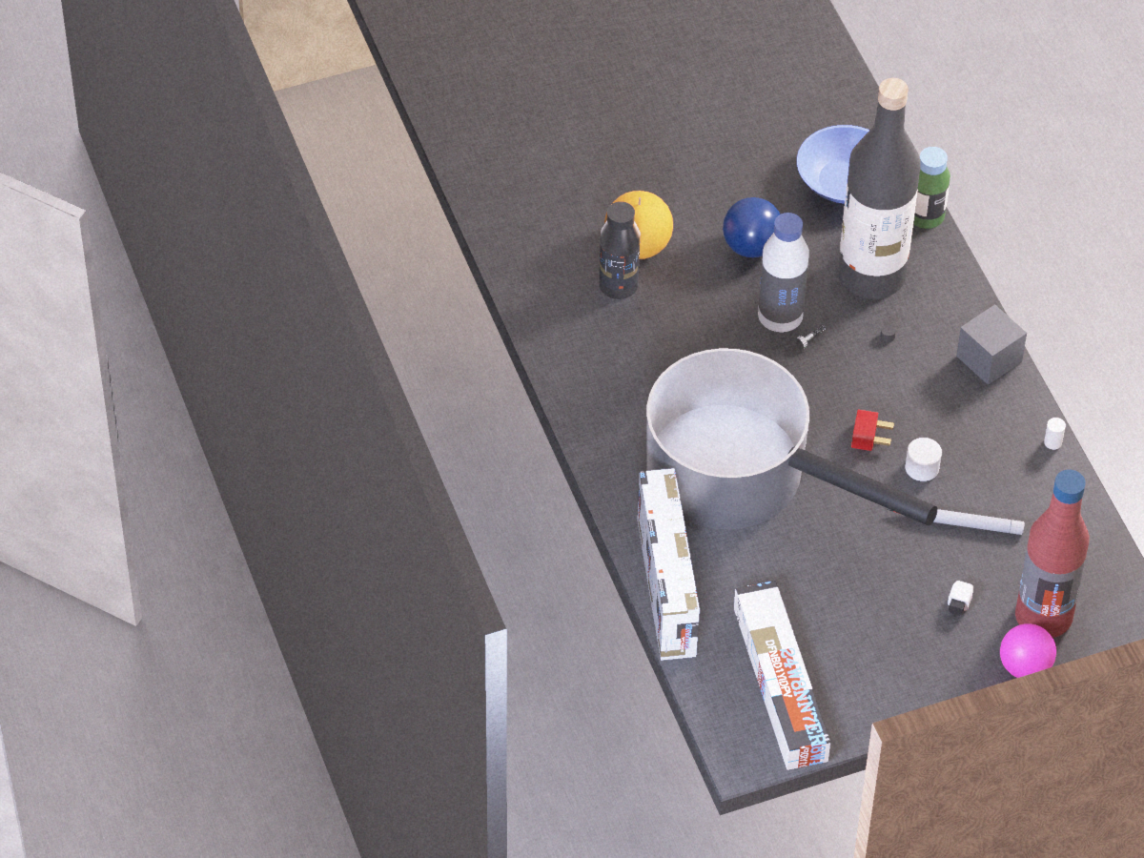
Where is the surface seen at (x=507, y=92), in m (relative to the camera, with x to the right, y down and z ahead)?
(-0.074, -0.386, 4.362)

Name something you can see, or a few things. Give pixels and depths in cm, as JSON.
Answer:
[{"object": "bolt", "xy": [804, 340], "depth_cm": 413.0}]

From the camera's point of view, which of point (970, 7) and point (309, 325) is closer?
point (309, 325)

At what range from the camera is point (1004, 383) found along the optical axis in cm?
411.5

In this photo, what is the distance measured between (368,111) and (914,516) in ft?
5.300

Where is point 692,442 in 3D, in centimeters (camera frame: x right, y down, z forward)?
(12.9, 1.5, 405.6)

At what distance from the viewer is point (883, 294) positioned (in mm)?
4180

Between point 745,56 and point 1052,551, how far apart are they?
863mm

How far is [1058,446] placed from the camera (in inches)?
159.85

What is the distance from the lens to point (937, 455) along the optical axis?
401.7 cm

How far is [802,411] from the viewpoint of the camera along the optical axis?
13.107ft

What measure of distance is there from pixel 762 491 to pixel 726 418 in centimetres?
15.2

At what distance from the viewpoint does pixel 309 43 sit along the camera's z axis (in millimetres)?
5226

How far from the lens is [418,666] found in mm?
3774

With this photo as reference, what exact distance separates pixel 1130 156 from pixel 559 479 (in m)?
0.962

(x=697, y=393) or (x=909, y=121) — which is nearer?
(x=697, y=393)

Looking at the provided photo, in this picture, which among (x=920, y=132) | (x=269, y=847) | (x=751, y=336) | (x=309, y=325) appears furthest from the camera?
(x=920, y=132)

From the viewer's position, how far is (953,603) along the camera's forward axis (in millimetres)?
3919
